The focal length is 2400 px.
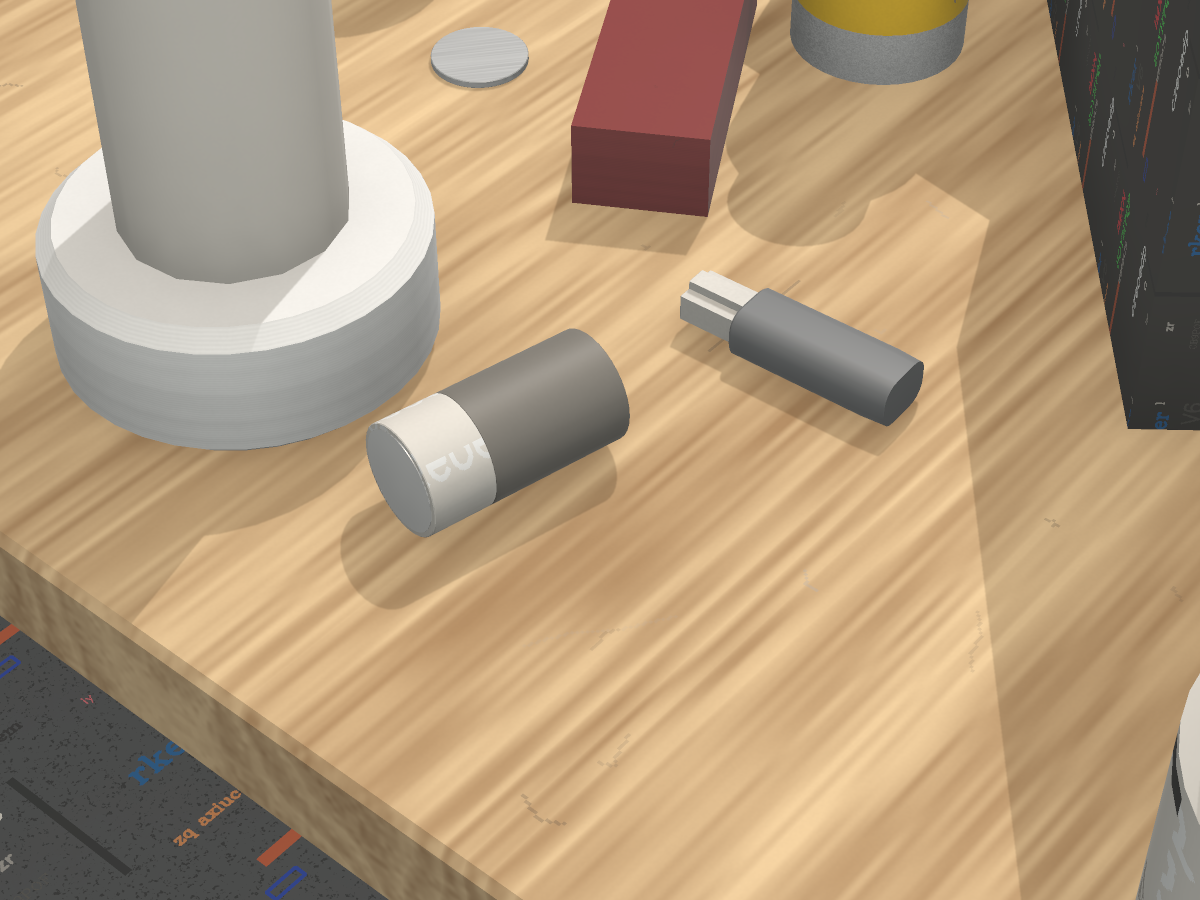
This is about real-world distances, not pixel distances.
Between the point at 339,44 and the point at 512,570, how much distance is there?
19.8 centimetres

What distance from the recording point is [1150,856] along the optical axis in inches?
13.36

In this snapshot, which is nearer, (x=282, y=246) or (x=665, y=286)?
(x=282, y=246)

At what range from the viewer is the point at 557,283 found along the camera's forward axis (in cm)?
55.9

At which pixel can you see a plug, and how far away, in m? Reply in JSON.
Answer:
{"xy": [805, 346], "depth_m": 0.524}

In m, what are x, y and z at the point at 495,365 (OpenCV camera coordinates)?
(-0.022, -0.018, 0.502)

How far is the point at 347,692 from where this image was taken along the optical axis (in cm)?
46.8

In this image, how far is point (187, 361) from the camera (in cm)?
49.5

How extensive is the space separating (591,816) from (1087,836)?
92 millimetres

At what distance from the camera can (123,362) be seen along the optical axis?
502 millimetres

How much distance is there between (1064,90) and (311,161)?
8.49 inches

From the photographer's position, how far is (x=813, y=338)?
52.5cm

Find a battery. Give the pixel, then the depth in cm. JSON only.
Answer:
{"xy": [497, 431], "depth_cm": 48.9}

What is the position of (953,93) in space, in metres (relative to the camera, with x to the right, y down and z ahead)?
(0.090, -0.091, 0.614)

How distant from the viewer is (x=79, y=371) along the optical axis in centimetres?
51.6

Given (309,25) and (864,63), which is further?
(864,63)

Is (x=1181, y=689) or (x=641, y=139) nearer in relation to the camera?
(x=1181, y=689)

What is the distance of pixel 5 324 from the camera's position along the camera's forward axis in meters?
0.548

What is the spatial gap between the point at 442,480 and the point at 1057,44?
23.5 centimetres
